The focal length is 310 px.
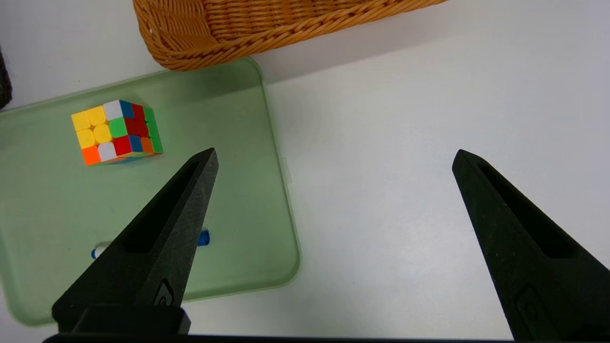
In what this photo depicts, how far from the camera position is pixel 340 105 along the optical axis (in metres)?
0.347

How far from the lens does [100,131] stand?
31.3 centimetres

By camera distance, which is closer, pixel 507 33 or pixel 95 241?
pixel 507 33

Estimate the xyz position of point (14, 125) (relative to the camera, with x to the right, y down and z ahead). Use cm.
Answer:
(-36.6, -6.0, 38.3)

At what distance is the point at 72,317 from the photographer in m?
0.064

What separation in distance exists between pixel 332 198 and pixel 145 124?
0.743ft

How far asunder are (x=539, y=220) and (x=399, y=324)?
1.051 feet

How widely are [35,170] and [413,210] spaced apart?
0.464 metres

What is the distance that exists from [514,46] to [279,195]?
11.82 inches

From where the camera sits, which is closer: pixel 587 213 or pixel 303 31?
pixel 303 31

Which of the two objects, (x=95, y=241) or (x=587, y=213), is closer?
(x=587, y=213)

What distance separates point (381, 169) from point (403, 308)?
6.33 inches

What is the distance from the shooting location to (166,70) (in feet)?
1.158

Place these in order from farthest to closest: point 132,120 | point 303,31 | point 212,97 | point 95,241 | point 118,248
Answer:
1. point 95,241
2. point 212,97
3. point 132,120
4. point 303,31
5. point 118,248

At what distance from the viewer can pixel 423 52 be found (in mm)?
335

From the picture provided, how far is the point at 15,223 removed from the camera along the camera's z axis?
0.391 metres

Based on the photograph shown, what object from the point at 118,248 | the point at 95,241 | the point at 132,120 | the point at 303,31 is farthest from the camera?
the point at 95,241

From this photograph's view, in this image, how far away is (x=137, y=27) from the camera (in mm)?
364

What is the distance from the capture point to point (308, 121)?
1.151 ft

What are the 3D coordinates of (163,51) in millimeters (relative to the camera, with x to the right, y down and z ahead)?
(-127, -108, 272)

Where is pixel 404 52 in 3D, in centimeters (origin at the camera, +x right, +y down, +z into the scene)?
(10.6, -13.2, 33.7)

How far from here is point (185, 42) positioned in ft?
0.974

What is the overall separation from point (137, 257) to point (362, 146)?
0.959ft
